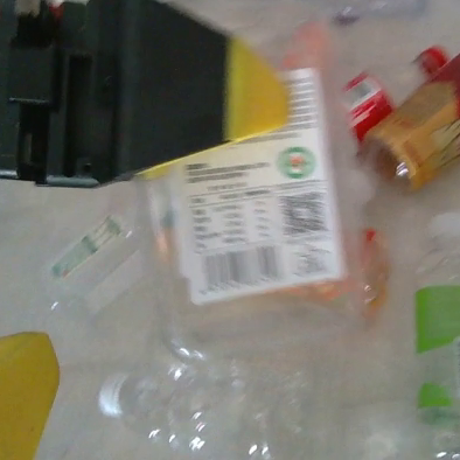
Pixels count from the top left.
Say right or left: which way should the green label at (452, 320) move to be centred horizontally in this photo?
left
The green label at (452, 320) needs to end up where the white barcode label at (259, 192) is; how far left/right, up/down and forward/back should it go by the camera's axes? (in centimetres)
left by 11.2, up by 7.9, back by 9.6
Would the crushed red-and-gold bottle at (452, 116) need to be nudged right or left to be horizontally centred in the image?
left
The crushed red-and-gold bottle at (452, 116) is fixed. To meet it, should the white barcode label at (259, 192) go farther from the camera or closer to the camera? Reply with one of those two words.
farther
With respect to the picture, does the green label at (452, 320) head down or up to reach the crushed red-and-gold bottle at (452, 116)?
up
